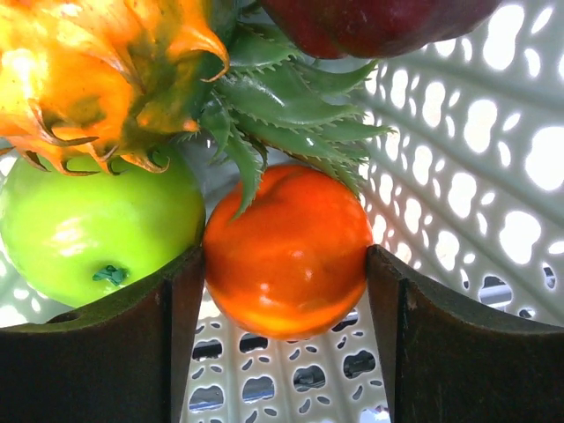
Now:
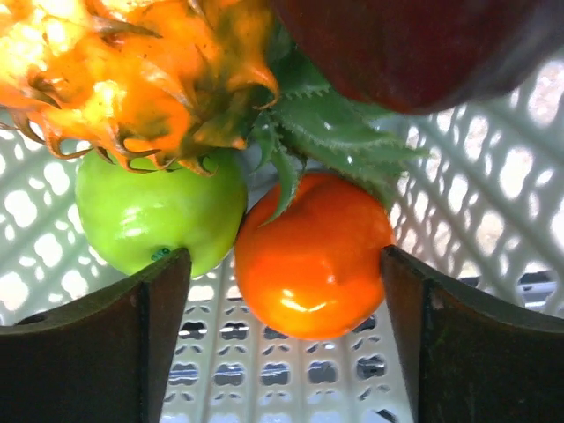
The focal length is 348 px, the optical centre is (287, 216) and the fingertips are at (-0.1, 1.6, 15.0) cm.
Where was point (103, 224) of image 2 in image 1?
[32, 247]
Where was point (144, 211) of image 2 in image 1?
[84, 224]
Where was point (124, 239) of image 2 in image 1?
[63, 260]
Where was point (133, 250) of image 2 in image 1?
[75, 274]
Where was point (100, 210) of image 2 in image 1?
[28, 232]
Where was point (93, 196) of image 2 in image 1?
[20, 216]
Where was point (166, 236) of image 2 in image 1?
[114, 252]
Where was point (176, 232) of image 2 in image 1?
[125, 246]
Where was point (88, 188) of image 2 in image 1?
[12, 207]
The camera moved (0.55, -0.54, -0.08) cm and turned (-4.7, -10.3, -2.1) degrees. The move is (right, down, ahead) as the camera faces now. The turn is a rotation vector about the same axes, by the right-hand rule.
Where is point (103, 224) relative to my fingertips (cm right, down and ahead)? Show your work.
In image 1: (32, 247)
Lens distortion: small, but the shift is too small to rely on once the turn is undone
Estimated depth ~ 13.5 cm
Right of the camera = (x - centre x) * depth / focal length = (103 - 287) * 13.5 / 348 = -7.1 cm
Down from the camera = (y - centre y) * depth / focal length = (224 - 216) * 13.5 / 348 = 0.3 cm
Offset = (right, down, depth) - fingertips = (-7.1, 0.3, 13.5) - (-0.1, 1.6, 15.0) = (-7.0, -1.3, -1.5) cm
Between the fingers? no
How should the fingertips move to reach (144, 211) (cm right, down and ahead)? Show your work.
In image 1: (84, 224)
Lens distortion: too large to triangulate
Estimated depth ~ 13.5 cm
Right of the camera = (x - centre x) * depth / focal length = (144 - 287) * 13.5 / 348 = -5.5 cm
Down from the camera = (y - centre y) * depth / focal length = (211 - 216) * 13.5 / 348 = -0.2 cm
Offset = (right, down, depth) - fingertips = (-5.5, -0.2, 13.5) - (-0.1, 1.6, 15.0) = (-5.4, -1.8, -1.5) cm
Between the fingers? no
